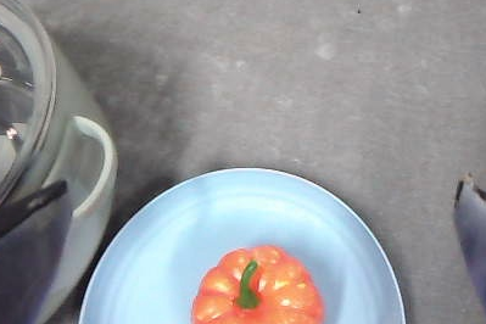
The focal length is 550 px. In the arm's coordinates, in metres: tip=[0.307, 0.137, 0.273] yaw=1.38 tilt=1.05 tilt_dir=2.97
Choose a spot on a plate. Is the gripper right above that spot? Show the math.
Plate: pixel (147, 285)
Spot straight below the gripper: below the image
Offset right in the image ≈ -0.084 m
Offset up in the image ≈ 0.064 m
Image right, in the arm's axes = (cos(yaw), sin(yaw)) = (cos(1.38), sin(1.38)) = (0.190, 0.982)
Image up, in the arm's axes = (-sin(yaw), cos(yaw)) = (-0.982, 0.190)
Move = offset right × image right + offset up × image up = -0.084 × (0.190, 0.982) + 0.064 × (-0.982, 0.190) = (-0.079, -0.070) m
Target = tip + move = (0.307, 0.137) + (-0.079, -0.070) = (0.228, 0.067) m
Distance to move = √((-0.079)² + (-0.070)²) = 0.106 m
Lined up (within 0.02 m)? 0.106 ≥ 0.02, so no
